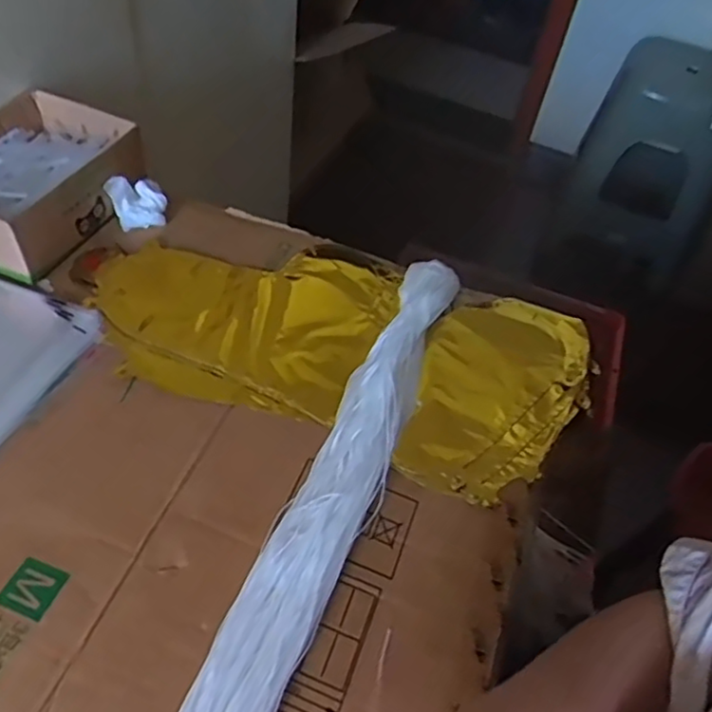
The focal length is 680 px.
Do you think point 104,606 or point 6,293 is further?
point 6,293

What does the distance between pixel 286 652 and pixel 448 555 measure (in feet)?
0.467

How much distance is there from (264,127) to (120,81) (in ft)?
2.058

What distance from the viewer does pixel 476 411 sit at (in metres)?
0.593

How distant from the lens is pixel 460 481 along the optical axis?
1.762 feet

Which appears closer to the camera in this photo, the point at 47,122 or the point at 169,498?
the point at 169,498

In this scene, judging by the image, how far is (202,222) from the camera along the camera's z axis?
2.325ft

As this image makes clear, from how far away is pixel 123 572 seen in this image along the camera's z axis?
449mm

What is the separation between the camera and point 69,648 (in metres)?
0.416

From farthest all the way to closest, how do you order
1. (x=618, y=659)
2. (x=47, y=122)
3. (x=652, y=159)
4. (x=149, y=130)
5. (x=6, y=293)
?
1. (x=652, y=159)
2. (x=149, y=130)
3. (x=47, y=122)
4. (x=6, y=293)
5. (x=618, y=659)

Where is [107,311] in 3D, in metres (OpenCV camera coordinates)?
(-0.218, -0.039, 0.594)

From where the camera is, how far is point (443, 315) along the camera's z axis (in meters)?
0.661

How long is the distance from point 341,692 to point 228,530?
132 mm

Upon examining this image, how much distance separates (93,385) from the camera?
54.5 cm

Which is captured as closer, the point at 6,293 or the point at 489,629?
the point at 489,629

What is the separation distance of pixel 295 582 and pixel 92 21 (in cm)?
73.0

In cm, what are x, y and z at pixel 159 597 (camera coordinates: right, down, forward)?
(-12.9, 15.9, 44.4)

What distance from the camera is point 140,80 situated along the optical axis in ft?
2.870

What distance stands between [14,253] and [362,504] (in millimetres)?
369

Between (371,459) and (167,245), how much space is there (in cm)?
32.3

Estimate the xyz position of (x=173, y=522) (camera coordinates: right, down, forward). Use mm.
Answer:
(-129, 118, 477)

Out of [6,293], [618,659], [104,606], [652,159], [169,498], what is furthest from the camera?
[652,159]

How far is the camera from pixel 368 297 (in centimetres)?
65.7
